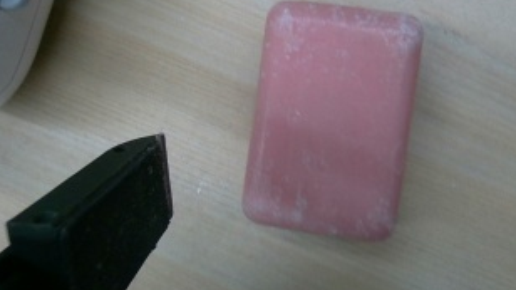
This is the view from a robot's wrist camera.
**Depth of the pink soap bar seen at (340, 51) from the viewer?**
About 11.7 centimetres.

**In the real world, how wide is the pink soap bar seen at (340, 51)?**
That'd be about 5.0 centimetres.

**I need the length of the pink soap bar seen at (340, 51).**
I make the pink soap bar seen at (340, 51) about 7.4 centimetres.

